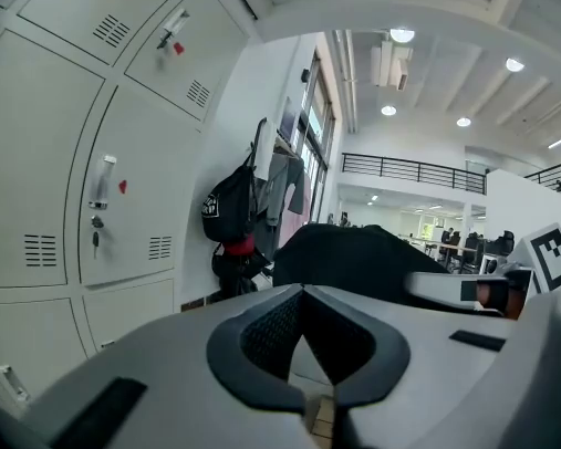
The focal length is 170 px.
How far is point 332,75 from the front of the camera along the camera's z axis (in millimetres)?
3121

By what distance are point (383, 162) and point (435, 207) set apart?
2.936 metres

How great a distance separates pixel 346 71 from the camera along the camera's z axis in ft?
9.792

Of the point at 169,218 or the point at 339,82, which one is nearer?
the point at 169,218

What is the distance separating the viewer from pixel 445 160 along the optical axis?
4201 millimetres

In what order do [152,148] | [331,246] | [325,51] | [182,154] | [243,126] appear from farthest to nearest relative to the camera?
[325,51] → [243,126] → [182,154] → [152,148] → [331,246]

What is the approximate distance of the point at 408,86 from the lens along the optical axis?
130.78 inches

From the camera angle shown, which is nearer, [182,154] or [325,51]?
[182,154]

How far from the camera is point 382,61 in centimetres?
256.0

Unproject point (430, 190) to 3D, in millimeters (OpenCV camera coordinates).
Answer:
(5455, -1116, 4591)

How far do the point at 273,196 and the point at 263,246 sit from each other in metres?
0.436

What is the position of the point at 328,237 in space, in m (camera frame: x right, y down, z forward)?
(0.056, 0.016, 0.193)

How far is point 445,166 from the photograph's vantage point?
4.242 metres

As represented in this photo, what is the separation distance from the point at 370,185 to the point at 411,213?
2.254 metres

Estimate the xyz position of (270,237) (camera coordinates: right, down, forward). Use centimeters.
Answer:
(-8.2, 10.5, 137.9)

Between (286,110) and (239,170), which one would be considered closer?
(239,170)

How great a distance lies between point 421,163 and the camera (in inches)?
181.76

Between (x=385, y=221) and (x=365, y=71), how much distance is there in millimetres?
5526

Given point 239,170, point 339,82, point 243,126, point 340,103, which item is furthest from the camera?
point 340,103

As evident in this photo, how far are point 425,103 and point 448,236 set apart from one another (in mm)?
5105

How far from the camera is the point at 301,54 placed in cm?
154.9

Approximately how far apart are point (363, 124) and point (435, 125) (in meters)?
2.944

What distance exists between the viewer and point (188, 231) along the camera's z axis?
0.991 m
